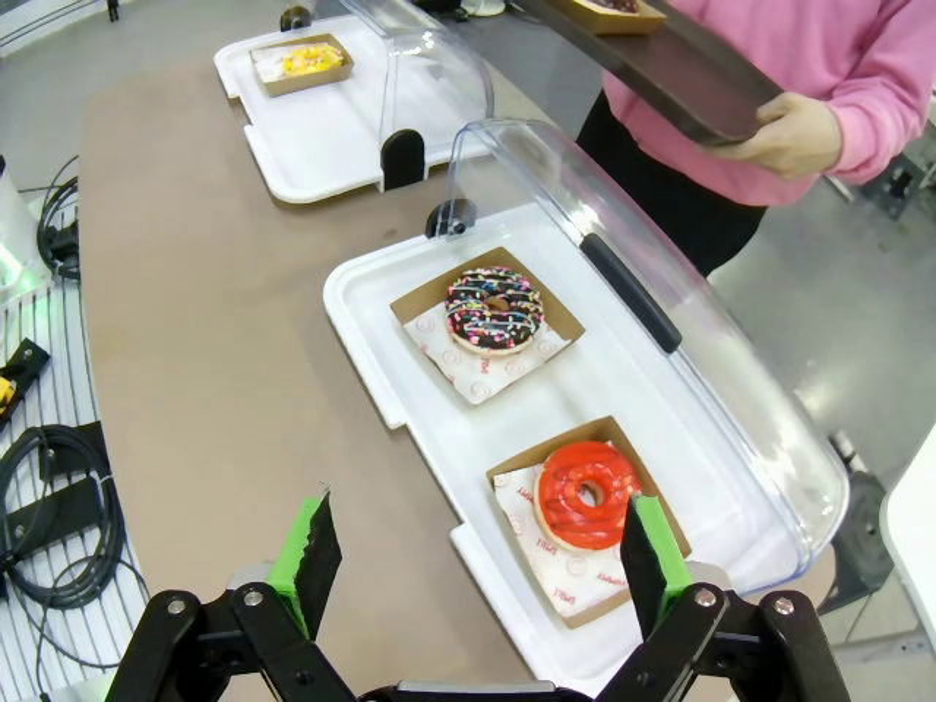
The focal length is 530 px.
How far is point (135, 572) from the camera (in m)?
0.48
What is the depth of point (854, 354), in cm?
182.0
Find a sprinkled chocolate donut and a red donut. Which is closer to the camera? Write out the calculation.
Sprinkled chocolate donut: at (492, 303), depth ≈ 49.5 cm
Red donut: at (587, 467), depth ≈ 42.0 cm
Comparison: 42.0 < 49.5
Closer: red donut
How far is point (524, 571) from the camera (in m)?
0.41
